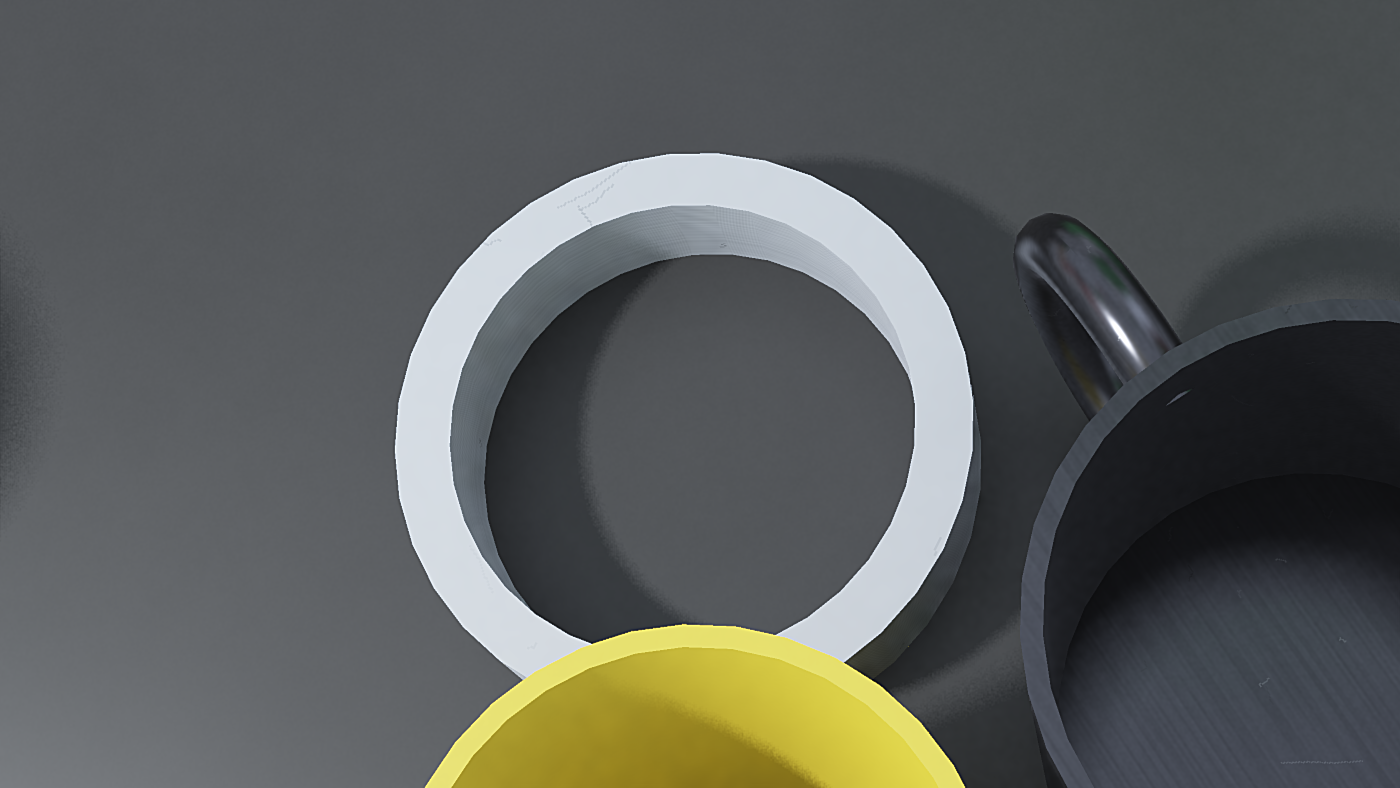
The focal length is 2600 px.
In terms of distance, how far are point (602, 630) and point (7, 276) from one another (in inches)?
5.14

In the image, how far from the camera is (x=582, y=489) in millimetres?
443

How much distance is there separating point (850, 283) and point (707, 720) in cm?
9.4

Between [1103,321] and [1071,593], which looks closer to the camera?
[1103,321]

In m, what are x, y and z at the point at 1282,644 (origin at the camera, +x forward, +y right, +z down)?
(0.413, 0.093, 0.040)

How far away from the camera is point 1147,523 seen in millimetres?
416

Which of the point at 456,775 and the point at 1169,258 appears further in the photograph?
the point at 1169,258

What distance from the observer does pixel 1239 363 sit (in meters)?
0.36

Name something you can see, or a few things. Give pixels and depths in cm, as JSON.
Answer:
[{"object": "mug", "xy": [1213, 538], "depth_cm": 41.9}]

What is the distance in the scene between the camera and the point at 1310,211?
437 mm

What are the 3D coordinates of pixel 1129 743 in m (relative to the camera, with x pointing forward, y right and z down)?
(0.412, 0.068, 0.055)

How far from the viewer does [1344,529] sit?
0.42 metres

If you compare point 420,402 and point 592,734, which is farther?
point 420,402

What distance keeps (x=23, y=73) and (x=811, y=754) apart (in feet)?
0.69

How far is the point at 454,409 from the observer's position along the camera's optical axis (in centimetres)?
42.6

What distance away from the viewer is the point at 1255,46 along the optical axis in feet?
1.47

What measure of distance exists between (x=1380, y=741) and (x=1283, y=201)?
93 millimetres

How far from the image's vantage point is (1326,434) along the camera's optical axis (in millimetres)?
398
